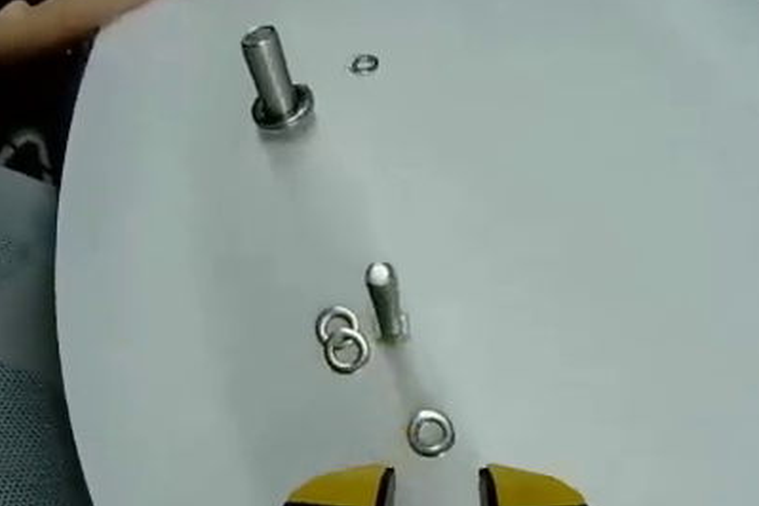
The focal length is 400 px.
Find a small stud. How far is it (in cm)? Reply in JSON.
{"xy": [387, 297], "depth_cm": 12.2}
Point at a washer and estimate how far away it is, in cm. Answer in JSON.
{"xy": [428, 432], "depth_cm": 15.9}
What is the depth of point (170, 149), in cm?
21.2
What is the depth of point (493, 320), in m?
0.175
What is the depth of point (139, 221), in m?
0.194
